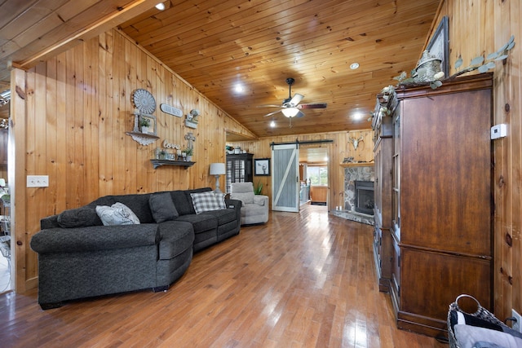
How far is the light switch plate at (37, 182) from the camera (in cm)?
236.5
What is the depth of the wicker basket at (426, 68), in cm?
167.4
